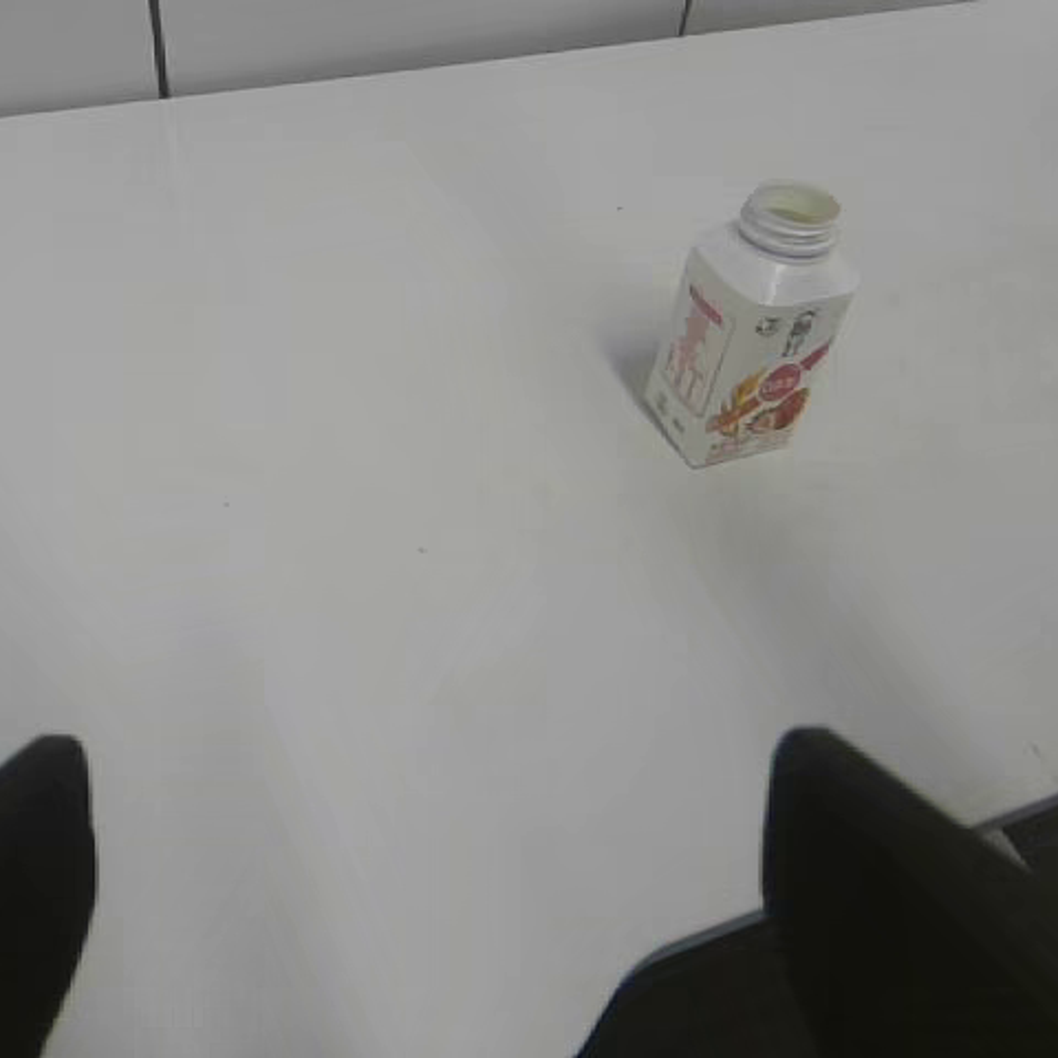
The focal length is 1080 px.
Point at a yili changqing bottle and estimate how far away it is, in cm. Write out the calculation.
Pixel: (752, 331)
Edges: (676, 294), (827, 356)
Span in pixels = √((827 − 676)² + (356 − 294)²) = 163 px
Physical span ≈ 5.6 cm
Depth = focal length × physical span / span in pixels = 1080 × 5.6 / 163 = 37.1 cm
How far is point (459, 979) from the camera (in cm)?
27.7
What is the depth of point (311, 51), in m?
0.637
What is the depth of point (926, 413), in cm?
43.3
